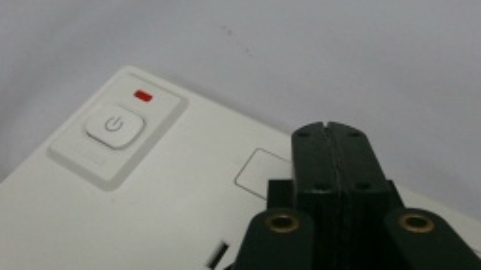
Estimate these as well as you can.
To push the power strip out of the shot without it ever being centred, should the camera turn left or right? right
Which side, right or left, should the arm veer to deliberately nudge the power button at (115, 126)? left
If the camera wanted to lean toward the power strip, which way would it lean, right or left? left
